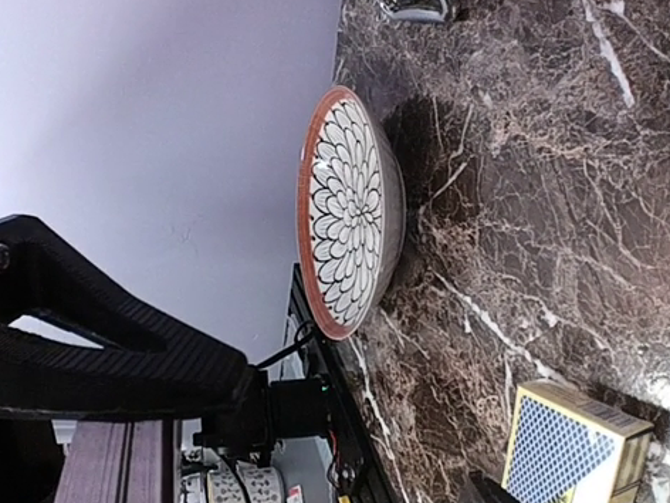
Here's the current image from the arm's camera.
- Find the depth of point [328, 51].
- ~52.2 cm
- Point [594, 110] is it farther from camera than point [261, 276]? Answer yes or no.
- no
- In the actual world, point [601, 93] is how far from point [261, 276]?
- ~52.0 cm
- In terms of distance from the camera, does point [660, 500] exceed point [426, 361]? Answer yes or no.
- no
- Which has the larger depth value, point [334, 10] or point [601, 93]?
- point [334, 10]
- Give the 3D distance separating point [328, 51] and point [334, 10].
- ~4.8 cm
